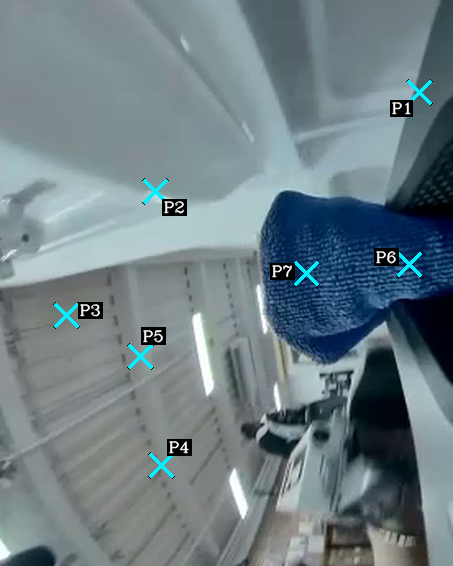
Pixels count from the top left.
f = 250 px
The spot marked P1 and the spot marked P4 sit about 4.01 m from each other.
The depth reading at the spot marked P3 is 2.36 m.
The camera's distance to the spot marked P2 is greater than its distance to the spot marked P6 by 0.04 m.
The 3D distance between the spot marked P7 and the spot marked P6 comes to 0.03 m.
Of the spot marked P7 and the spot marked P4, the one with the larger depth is the spot marked P4.
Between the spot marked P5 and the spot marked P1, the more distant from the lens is the spot marked P5.
